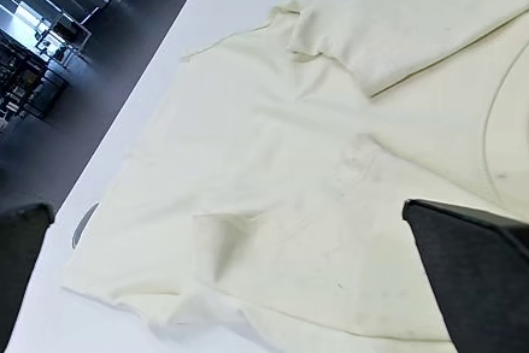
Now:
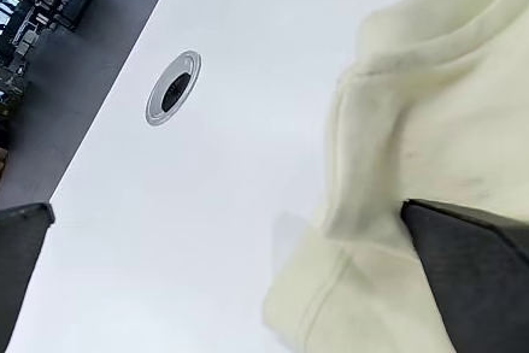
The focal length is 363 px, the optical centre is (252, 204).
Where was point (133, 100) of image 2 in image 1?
[79, 224]
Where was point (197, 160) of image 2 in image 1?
[110, 274]
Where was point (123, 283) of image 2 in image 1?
out of view
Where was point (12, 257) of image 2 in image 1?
on the gripper
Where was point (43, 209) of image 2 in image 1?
on the gripper
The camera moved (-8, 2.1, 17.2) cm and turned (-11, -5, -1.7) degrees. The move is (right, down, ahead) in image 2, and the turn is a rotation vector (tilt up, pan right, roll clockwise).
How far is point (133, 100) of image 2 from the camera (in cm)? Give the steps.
Match in image 1: (79, 224)
Lens distortion: small
Corrected for the turn = (79, 224) rotated by (11, 5, 1.7) degrees = (116, 150)
Shift in y = 150 - 100 = 50 px
Pixels from centre = 150 - 204 = -54 px
Depth = (focal length * move down - pixels from centre * move ahead) / shift = (363 * 2.1 - (-54) * 17.2) / 50 = (762.3 - (-928.8)) / 50 = 1691.1 / 50 = 33.8 cm
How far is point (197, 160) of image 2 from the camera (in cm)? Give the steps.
Match in image 1: (110, 274)
Lens distortion: small
Corrected for the turn = (110, 274) rotated by (11, 5, 1.7) degrees = (147, 199)
Shift in x = 147 - 197 = -50 px
Pixels from centre = 147 - 252 = -105 px
Depth = (focal length * move right - pixels from centre * move ahead) / shift = (363 * (-8) - (-105) * 17.2) / (-50) = (-2904 - (-1806)) / (-50) = -1098 / (-50) = 22.0 cm
